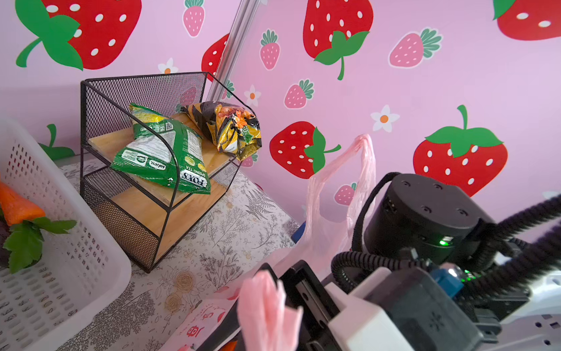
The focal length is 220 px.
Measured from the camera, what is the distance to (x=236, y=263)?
496mm

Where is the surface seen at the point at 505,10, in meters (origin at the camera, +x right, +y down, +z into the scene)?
(0.423, -0.291, 0.464)

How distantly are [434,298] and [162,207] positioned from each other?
309mm

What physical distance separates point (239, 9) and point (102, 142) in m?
0.534

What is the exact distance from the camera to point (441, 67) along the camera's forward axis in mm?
523

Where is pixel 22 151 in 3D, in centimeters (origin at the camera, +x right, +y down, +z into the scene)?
(-39.9, -3.6, 31.1)

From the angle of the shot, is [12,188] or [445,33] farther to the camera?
[445,33]

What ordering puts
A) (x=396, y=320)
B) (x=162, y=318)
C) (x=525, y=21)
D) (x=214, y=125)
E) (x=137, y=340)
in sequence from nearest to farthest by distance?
(x=396, y=320) → (x=137, y=340) → (x=162, y=318) → (x=214, y=125) → (x=525, y=21)

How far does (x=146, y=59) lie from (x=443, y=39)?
0.656m

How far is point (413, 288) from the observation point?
92mm

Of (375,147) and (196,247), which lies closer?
(196,247)

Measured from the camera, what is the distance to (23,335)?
246 millimetres

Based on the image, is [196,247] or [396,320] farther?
[196,247]

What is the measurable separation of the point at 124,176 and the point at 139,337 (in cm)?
22.5

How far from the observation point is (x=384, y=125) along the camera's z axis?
59.9cm

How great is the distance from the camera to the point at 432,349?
0.084 m

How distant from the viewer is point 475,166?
1.816 feet

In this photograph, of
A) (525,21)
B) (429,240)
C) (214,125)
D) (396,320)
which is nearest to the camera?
(396,320)

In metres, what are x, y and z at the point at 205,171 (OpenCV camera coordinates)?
(-0.123, -0.005, 0.351)

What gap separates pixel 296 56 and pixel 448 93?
1.222 ft

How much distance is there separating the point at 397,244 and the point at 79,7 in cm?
54.4

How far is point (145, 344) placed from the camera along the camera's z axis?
313 millimetres

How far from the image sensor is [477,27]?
1.589ft
